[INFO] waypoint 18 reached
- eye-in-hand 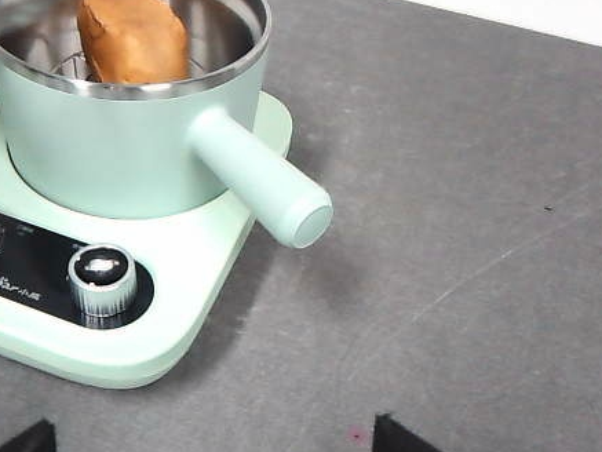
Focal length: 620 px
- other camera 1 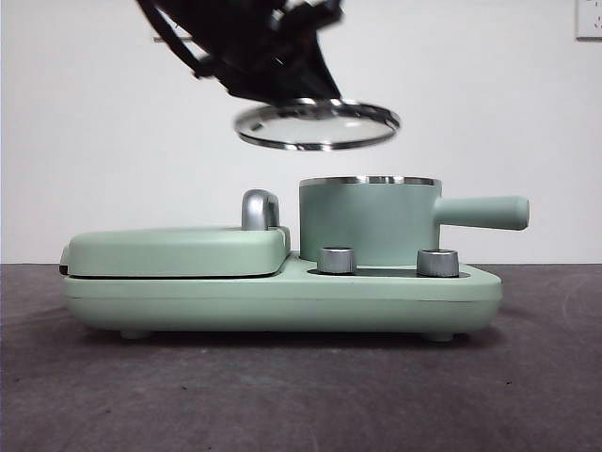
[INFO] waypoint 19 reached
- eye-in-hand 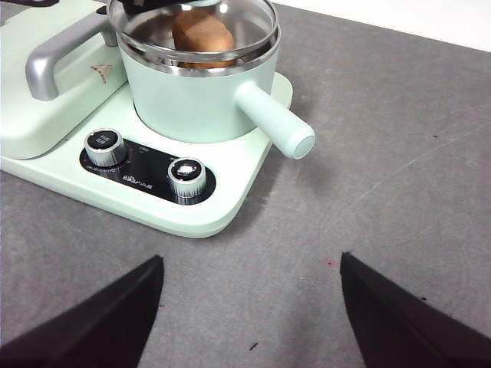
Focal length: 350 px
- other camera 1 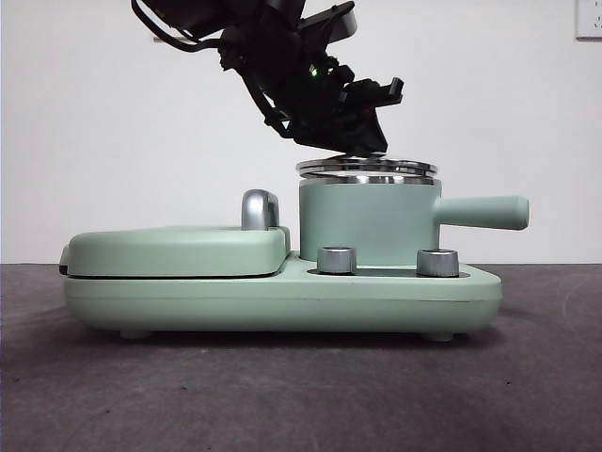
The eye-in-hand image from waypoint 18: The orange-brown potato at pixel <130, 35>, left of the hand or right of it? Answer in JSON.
{"value": "left"}
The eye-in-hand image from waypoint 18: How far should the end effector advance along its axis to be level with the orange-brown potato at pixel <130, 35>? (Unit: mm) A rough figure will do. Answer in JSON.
{"value_mm": 260}
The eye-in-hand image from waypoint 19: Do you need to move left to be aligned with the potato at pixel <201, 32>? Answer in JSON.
{"value": true}
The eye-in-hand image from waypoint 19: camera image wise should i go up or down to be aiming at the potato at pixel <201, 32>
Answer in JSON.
{"value": "up"}
